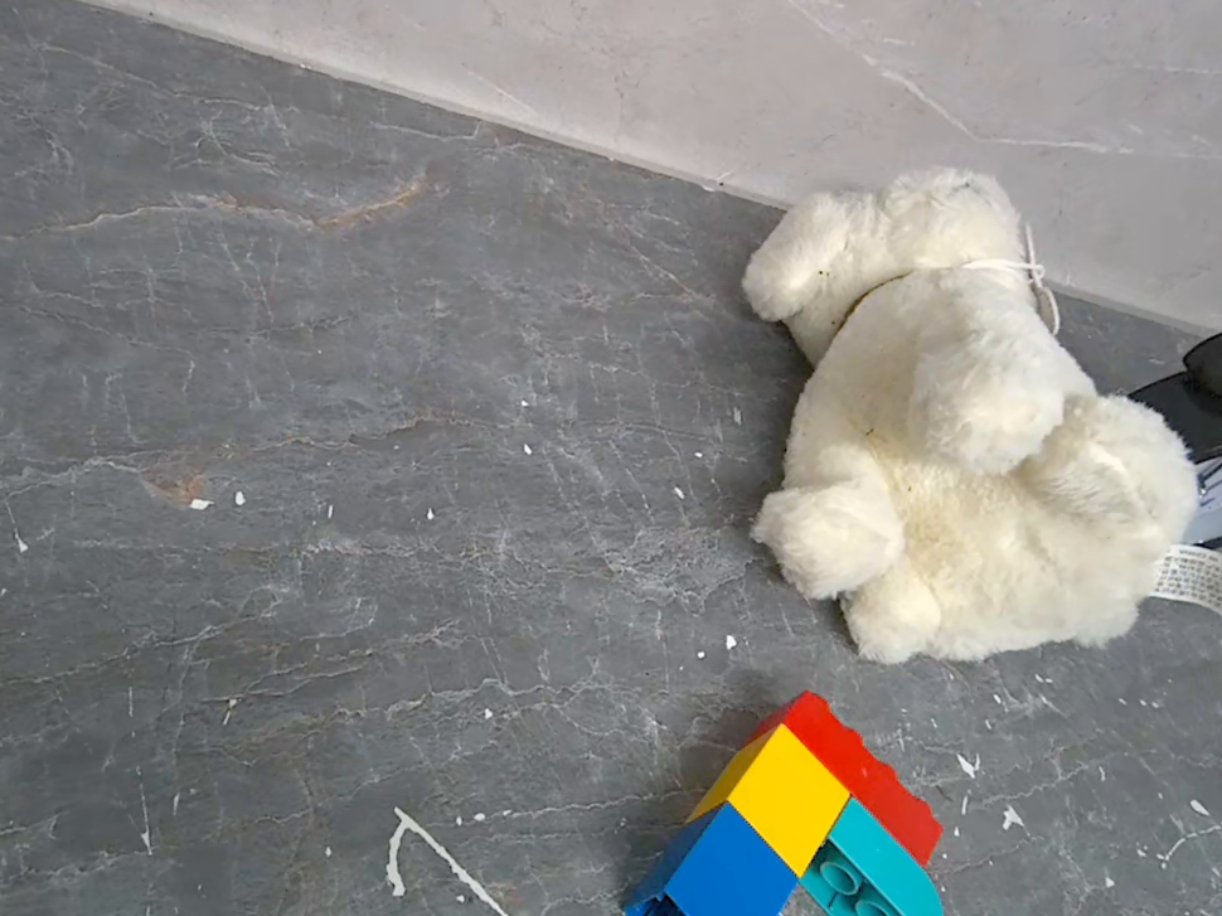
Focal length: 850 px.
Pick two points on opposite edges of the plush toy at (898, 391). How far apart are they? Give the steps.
Real size ≈ 22.2 cm
Edge pixels: (780, 223), (1073, 639)
Size in pixels = sqrt((1073 - 780)^2 + (639 - 223)^2) = 509 px
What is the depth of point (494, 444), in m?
0.367
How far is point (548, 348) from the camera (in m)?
0.406
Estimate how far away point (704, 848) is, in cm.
26.8
